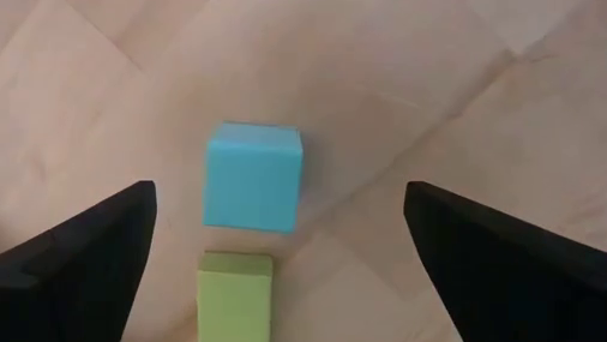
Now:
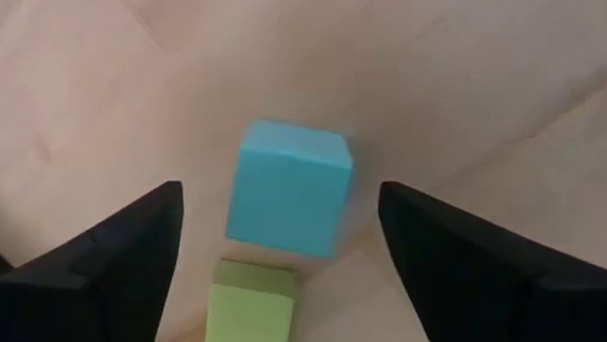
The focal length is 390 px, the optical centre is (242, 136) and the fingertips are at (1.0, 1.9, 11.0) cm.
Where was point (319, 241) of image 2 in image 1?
[281, 218]
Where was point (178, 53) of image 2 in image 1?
[151, 72]
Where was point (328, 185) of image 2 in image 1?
[285, 172]
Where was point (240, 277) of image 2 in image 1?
[223, 263]
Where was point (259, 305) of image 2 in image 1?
[241, 285]
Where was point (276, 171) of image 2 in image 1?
[238, 162]
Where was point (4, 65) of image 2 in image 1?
out of view
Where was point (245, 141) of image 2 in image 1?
[210, 139]
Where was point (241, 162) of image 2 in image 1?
[210, 159]
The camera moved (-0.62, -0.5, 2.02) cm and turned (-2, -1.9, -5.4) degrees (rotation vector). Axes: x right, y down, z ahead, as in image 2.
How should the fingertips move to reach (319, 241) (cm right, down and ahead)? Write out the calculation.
Same point in image 1: (281, 218)
Lens distortion: small
With the camera's turn undone = (281, 218) rotated by (2, 1.9, 5.4) degrees = (287, 208)
Disparity in y = 208 - 241 = -33 px
Pixels from centre = 208 - 136 = 72 px
Depth = (focal length · move down - pixels from centre · move ahead) / disparity = (390 · (-0.5) - 72 · 2.02) / (-33) = (-195 - 145.44) / (-33) = -340.44 / (-33) = 10.3 cm
Right of the camera = (x - centre x) · depth / focal length = (319 - 242) · 10.3 / 390 = 2.0 cm
Down from the camera = (y - centre y) · depth / focal length = (241 - 136) · 10.3 / 390 = 2.8 cm
Offset = (right, down, depth) - fingertips = (2.0, 2.8, 10.3) - (1.0, 1.9, 11.0) = (1.0, 0.9, -0.7) cm
Would the fingertips close on that exact spot? yes
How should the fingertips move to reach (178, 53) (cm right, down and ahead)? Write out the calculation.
Same point in image 1: (151, 72)
Lens distortion: small
With the camera's turn undone = (151, 72) rotated by (2, 1.9, 5.4) degrees = (171, 51)
Disparity in x = 171 - 178 = -7 px, too small to triangulate
Depth ≈ 12.8 cm
Right of the camera = (x - centre x) · depth / focal length = (178 - 242) · 12.8 / 390 = -2.1 cm
Down from the camera = (y - centre y) · depth / focal length = (53 - 136) · 12.8 / 390 = -2.7 cm
Offset = (right, down, depth) - fingertips = (-2.1, -2.7, 12.8) - (1.0, 1.9, 11.0) = (-3.1, -4.6, 1.8) cm
Would the fingertips close on that exact spot? no
